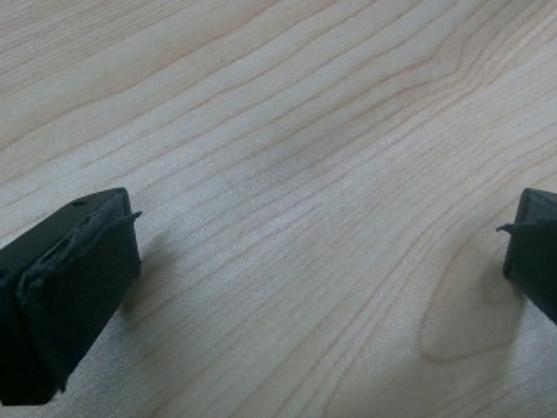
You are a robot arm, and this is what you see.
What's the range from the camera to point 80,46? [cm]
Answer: It's about 13.2 centimetres away.
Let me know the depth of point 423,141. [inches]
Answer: Roughly 4.6 inches.
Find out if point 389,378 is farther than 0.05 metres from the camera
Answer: Yes
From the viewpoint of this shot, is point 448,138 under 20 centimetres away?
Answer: Yes
